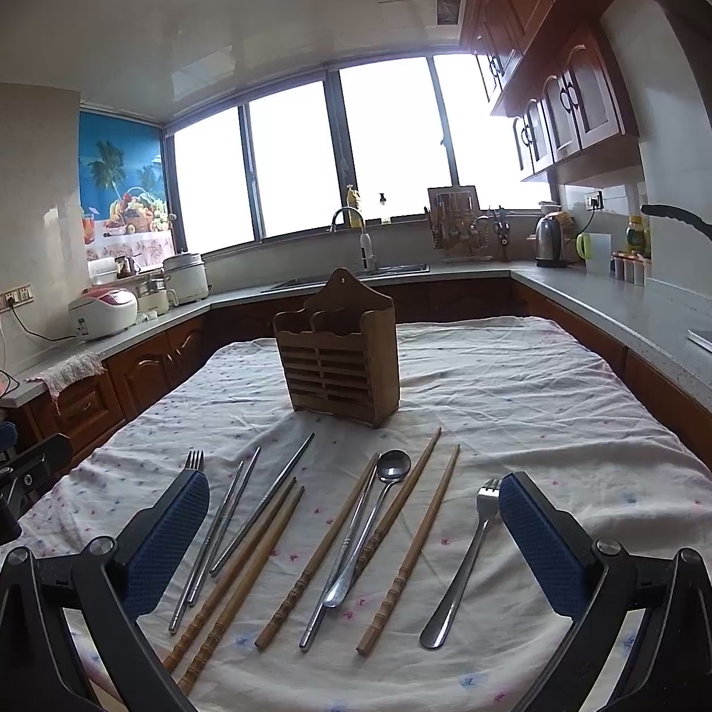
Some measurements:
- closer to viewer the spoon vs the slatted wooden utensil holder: the spoon
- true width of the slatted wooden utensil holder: 15.9 cm
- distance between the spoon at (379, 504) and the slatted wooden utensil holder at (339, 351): 18.8 cm
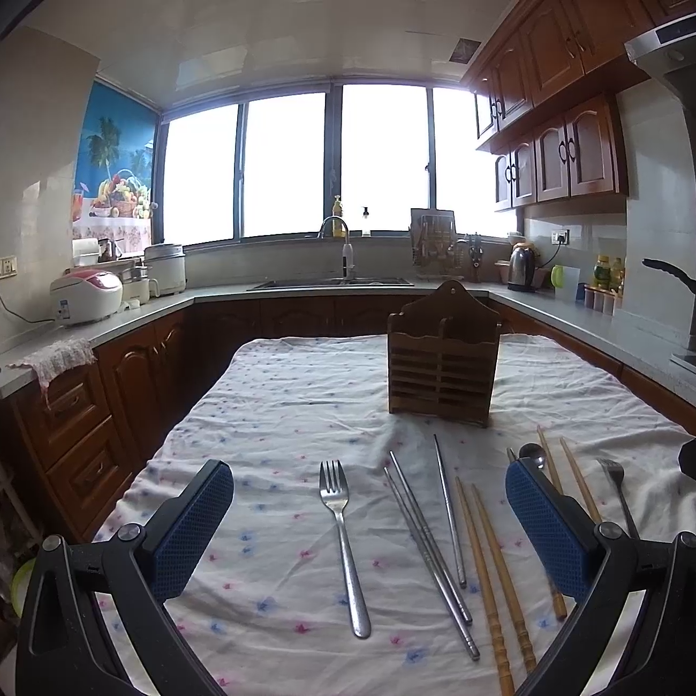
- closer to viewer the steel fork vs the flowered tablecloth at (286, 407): the steel fork
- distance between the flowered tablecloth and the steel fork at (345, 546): 27.4 cm
